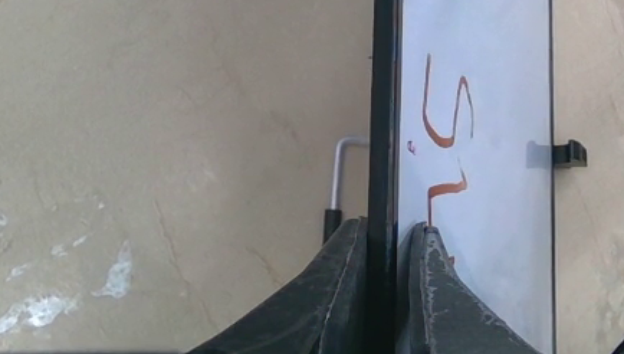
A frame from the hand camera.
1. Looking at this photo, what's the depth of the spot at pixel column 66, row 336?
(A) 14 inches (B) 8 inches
(A)
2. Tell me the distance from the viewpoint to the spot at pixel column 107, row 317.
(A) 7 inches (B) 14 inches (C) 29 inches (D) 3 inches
(B)
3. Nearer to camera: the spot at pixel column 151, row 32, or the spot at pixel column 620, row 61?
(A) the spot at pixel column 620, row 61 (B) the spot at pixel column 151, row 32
(B)
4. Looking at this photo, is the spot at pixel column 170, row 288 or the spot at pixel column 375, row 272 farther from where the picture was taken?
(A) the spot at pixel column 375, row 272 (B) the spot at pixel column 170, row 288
(B)
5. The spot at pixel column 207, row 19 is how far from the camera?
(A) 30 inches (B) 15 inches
(B)
